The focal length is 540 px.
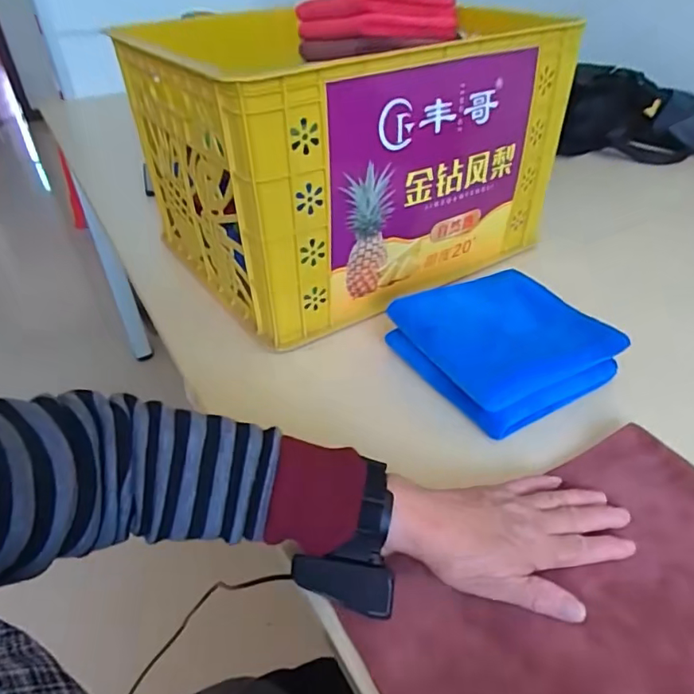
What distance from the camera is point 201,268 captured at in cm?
79.0

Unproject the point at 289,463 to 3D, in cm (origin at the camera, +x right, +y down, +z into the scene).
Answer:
(-4.1, 8.4, 38.6)

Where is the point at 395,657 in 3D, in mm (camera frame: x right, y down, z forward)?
(31, 200, 346)

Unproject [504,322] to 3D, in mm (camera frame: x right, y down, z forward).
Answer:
(155, -24, 532)

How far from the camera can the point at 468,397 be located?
1.649 feet

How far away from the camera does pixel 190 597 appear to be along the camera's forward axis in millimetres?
511

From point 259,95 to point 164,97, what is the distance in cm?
21.4

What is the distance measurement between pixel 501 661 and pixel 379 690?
78mm

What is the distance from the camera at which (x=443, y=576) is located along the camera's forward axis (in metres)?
0.359

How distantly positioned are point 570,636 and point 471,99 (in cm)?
52.8

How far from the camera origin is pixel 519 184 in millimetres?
735

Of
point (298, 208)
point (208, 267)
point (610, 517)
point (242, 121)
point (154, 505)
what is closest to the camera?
point (154, 505)

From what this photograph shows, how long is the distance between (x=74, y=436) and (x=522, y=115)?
61.3 centimetres

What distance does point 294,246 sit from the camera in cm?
55.6

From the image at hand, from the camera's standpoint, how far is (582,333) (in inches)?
20.86

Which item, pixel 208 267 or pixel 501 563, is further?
pixel 208 267

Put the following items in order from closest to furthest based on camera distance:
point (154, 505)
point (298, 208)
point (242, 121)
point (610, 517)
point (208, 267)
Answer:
point (154, 505), point (610, 517), point (242, 121), point (298, 208), point (208, 267)

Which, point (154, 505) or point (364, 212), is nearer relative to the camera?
point (154, 505)

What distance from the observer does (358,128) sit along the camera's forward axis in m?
0.533

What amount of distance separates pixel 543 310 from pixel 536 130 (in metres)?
0.292

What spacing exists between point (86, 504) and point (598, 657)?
32.7cm

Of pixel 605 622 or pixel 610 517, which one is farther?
pixel 610 517

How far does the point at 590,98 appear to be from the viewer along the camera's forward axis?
119.8cm
